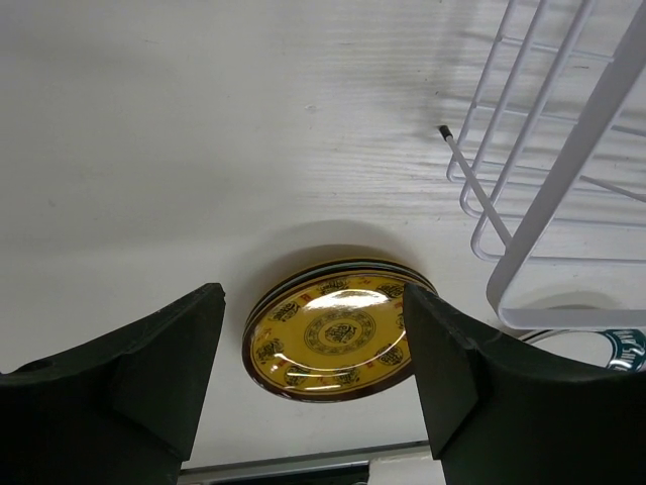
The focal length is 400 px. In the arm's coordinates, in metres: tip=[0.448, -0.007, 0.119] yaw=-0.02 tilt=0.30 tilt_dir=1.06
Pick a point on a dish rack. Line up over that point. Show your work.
Dish rack: pixel (546, 184)
Spot straight below the gripper: (290, 176)
Gap right in the picture ≈ 0.077 m
Gap up in the picture ≈ 0.043 m, ignoring height (the point only appears below the landing spot because of the viewpoint)
Picture right, in the arm's axes = (cos(yaw), sin(yaw)) = (cos(-0.02), sin(-0.02)) = (1.000, -0.020)
Picture up, in the arm's axes = (-sin(yaw), cos(yaw)) = (0.020, 1.000)
Move = gap right * picture right + gap up * picture up = 0.077 * (1.000, -0.020) + 0.043 * (0.020, 1.000) = (0.078, 0.041) m
Goal = tip + move = (0.448, -0.007) + (0.078, 0.041) = (0.526, 0.034) m
Distance to move = sqrt(0.078^2 + 0.041^2) = 0.088 m
Lined up already (within 0.02 m)? 0.088 >= 0.02, so no
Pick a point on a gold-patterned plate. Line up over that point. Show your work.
Gold-patterned plate: pixel (326, 333)
Spot straight below the gripper: (290, 176)
Gap right in the picture ≈ 0.020 m
Gap up in the picture ≈ -0.126 m
Picture right, in the arm's axes = (cos(yaw), sin(yaw)) = (cos(-0.02), sin(-0.02)) = (1.000, -0.020)
Picture up, in the arm's axes = (-sin(yaw), cos(yaw)) = (0.020, 1.000)
Move = gap right * picture right + gap up * picture up = 0.020 * (1.000, -0.020) + (-0.126) * (0.020, 1.000) = (0.017, -0.126) m
Goal = tip + move = (0.448, -0.007) + (0.017, -0.126) = (0.465, -0.133) m
Distance to move = sqrt(0.017^2 + (-0.126)^2) = 0.127 m
Lined up already (within 0.02 m)? 0.127 >= 0.02, so no
